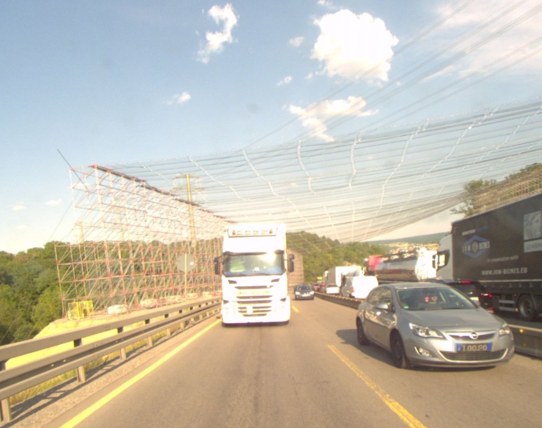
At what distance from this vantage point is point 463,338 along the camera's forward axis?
696cm

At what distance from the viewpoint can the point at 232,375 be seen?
6.98m

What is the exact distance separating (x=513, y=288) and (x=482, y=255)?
93.2 inches

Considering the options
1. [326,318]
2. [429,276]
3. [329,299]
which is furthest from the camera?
[329,299]

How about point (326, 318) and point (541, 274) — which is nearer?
point (541, 274)

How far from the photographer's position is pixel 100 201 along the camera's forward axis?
142 feet

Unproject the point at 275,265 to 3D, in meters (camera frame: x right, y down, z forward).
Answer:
(0.16, 2.24, 17.14)

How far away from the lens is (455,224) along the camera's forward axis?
1805 centimetres

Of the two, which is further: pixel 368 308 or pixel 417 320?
pixel 368 308

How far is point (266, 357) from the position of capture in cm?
879

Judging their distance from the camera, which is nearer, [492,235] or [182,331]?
[182,331]

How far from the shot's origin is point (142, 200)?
53.7m

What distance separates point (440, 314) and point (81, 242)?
43076mm

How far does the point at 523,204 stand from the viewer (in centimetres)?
1326

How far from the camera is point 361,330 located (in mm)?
8948

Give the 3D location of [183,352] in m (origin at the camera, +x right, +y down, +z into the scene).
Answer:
(-2.22, 3.48, 9.64)

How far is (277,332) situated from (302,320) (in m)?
3.92

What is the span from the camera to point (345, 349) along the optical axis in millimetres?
9364

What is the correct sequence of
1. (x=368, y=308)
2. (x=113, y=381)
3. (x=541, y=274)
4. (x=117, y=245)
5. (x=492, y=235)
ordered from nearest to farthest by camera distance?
1. (x=113, y=381)
2. (x=368, y=308)
3. (x=541, y=274)
4. (x=492, y=235)
5. (x=117, y=245)

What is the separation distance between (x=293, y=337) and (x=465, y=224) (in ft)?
31.4

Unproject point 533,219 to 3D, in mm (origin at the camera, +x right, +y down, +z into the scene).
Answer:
(8115, 230, 12855)

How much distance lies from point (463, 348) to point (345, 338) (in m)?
4.46

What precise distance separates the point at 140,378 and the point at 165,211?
175 feet
